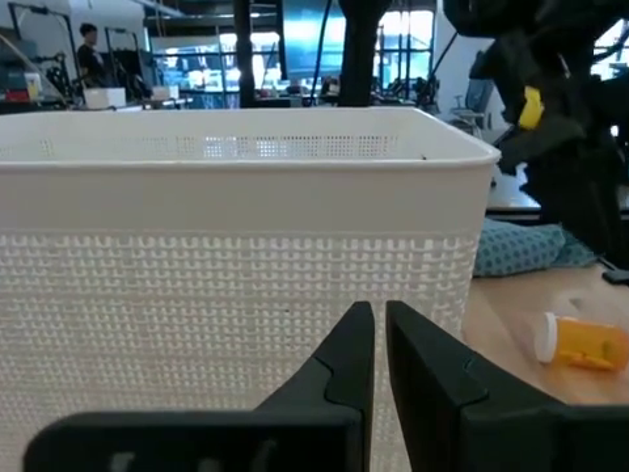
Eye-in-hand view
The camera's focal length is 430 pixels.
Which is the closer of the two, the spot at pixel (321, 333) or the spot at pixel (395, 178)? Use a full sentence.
Looking at the spot at pixel (321, 333) and the spot at pixel (395, 178), what sits nearer the lens is the spot at pixel (395, 178).
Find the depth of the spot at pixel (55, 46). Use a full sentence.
From where the picture was taken, the spot at pixel (55, 46) is about 160.7 inches away.
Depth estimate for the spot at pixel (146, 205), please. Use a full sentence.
In this image, the depth of the spot at pixel (146, 205) is roughly 5.5 inches.
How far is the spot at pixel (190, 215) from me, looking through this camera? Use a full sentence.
The scene depth at the spot at pixel (190, 215) is 5.5 inches.
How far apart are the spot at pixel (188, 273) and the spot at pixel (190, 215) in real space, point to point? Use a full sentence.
The straight-line distance between the spot at pixel (188, 273) and the spot at pixel (190, 215) is 0.9 inches.
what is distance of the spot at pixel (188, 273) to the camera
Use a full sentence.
The depth of the spot at pixel (188, 273) is 5.9 inches.
